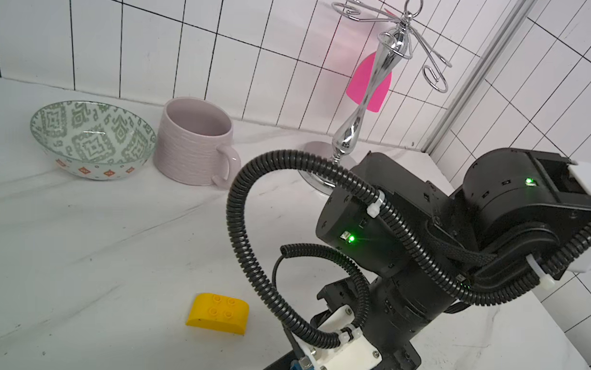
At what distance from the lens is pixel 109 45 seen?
0.601 meters

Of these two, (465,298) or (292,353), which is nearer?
(465,298)

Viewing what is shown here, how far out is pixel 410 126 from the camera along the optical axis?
922 mm

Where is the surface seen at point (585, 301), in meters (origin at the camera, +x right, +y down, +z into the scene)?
(0.650, 0.244, 0.585)

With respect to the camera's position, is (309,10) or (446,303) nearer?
(446,303)

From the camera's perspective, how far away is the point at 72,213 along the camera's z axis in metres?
0.445

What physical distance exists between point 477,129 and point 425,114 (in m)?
0.155

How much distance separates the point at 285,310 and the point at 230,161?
33.5 cm

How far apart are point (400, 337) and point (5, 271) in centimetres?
38.1

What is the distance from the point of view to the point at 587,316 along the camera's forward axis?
57.7cm

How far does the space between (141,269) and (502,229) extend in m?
0.391

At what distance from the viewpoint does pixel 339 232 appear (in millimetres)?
211

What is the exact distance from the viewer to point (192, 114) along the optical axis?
1.803 feet

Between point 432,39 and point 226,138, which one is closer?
point 226,138

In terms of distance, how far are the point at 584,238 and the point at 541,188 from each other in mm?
37

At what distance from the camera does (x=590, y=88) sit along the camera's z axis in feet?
2.033

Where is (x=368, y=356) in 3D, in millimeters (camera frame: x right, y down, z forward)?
(57, 126, 237)

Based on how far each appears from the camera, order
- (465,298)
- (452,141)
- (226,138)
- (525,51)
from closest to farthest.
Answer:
(465,298)
(226,138)
(525,51)
(452,141)

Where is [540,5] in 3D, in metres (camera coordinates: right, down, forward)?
(0.612, -0.426, 0.731)

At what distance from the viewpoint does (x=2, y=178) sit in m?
0.452

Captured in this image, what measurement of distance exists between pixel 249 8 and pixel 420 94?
481 mm

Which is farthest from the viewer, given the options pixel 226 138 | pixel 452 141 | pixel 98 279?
pixel 452 141

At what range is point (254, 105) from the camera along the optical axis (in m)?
0.733
